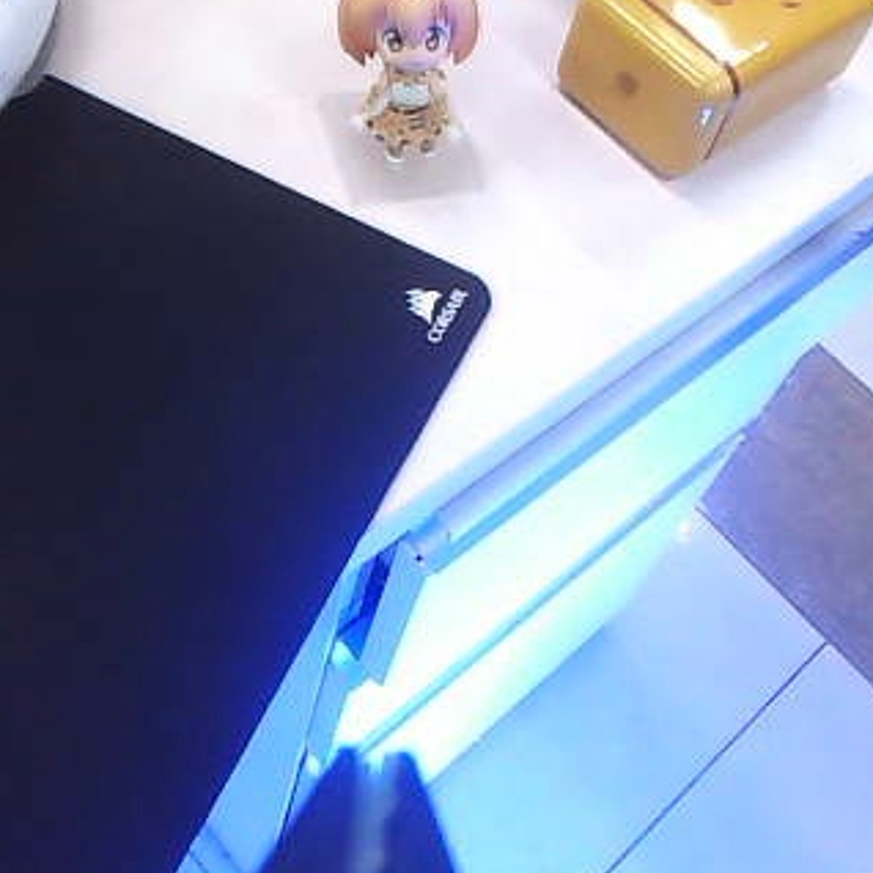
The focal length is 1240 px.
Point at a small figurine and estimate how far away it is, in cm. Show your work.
Location: (407, 9)
Opposite edges: (352, 56), (468, 56)
Apparent size = 468 - 352 = 116 px
True size ≈ 4.6 cm
Depth = focal length × true size / apparent size = 1240 × 4.6 / 116 = 49.2 cm
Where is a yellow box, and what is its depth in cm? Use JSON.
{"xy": [701, 42], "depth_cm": 54.5}
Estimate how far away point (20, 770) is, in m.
0.36
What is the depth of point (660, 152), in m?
0.56
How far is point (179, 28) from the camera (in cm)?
56.8
